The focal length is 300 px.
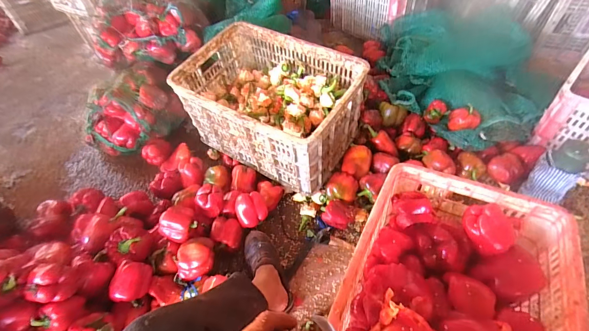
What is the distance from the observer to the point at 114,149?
3.851 feet

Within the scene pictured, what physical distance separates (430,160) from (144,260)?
3.005ft

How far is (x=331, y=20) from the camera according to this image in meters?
1.76

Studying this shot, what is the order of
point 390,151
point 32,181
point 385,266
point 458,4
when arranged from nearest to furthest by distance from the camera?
point 385,266
point 390,151
point 32,181
point 458,4

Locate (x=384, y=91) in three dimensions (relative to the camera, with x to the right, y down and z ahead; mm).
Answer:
(348, -283, 1158)

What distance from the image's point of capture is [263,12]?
1334 millimetres

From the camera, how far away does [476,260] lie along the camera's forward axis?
641 mm

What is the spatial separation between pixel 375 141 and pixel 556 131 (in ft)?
1.78

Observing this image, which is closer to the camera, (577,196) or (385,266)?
(385,266)

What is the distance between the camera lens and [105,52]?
3.966 feet

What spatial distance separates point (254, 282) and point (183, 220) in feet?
0.88

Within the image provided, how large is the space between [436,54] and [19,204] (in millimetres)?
1691

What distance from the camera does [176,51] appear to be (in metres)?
1.25

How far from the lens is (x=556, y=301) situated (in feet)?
1.75

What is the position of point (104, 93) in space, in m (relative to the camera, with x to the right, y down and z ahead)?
(-0.723, -0.273, 1.142)

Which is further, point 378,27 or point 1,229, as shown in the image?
point 378,27

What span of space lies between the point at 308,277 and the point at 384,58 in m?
0.99

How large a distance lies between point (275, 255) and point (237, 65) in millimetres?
715

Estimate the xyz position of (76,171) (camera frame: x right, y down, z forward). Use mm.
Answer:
(-858, 23, 1184)

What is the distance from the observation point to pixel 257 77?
105.5 cm

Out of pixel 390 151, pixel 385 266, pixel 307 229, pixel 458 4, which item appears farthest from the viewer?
pixel 458 4

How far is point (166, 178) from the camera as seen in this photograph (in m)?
1.03

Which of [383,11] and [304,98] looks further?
[383,11]
